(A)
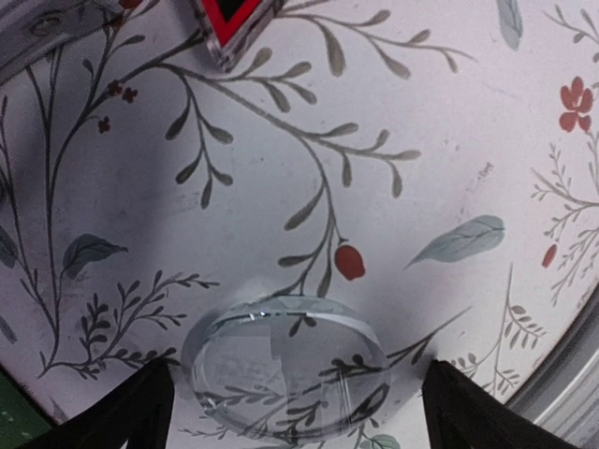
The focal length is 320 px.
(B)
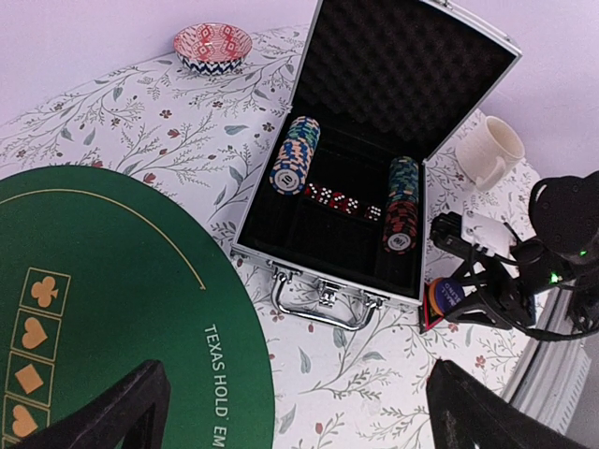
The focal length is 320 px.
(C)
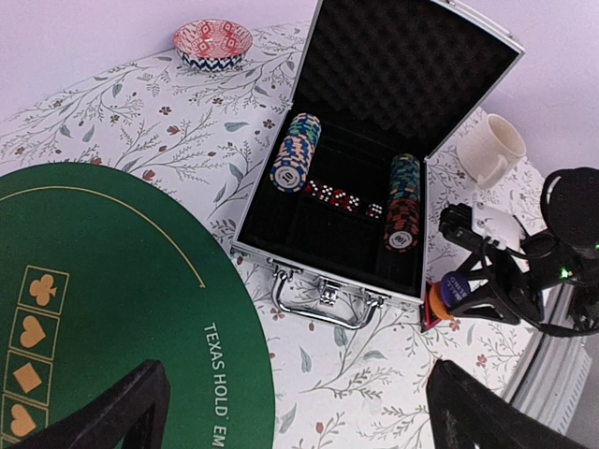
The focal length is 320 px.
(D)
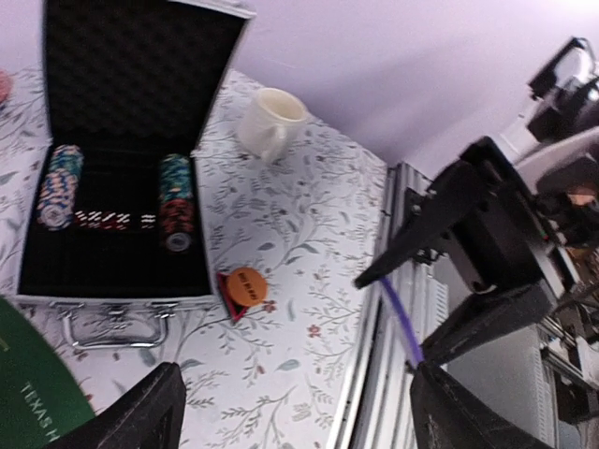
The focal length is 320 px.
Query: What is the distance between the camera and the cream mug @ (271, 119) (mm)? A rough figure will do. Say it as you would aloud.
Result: Four hundred sixty-three millimetres.
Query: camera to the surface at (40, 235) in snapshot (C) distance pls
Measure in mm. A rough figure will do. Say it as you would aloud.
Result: Two hundred sixty-six millimetres.
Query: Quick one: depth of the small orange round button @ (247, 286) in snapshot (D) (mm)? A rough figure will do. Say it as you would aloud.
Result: Three hundred forty-nine millimetres.
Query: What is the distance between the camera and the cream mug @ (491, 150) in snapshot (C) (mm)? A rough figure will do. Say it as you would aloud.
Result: Four hundred eighteen millimetres.
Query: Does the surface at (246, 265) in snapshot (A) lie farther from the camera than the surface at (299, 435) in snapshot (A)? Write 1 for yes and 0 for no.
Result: 0
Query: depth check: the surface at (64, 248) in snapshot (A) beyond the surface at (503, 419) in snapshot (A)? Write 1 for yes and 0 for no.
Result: 1
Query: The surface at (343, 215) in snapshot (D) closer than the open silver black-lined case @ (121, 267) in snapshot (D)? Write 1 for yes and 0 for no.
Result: 0
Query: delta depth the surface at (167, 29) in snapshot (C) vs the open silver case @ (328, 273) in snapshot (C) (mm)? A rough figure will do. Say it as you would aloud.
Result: One hundred nineteen millimetres.
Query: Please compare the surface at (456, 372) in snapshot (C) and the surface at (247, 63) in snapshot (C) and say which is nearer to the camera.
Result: The surface at (456, 372) in snapshot (C).
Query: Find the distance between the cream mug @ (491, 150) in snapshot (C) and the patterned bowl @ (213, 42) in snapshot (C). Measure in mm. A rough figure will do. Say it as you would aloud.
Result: Four hundred sixty-nine millimetres.
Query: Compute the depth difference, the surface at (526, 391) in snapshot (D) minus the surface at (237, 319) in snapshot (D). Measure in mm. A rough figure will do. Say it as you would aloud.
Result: One hundred forty-nine millimetres.
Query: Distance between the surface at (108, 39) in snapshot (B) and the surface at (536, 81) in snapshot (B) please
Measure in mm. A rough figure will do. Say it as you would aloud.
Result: Eight hundred seventeen millimetres.
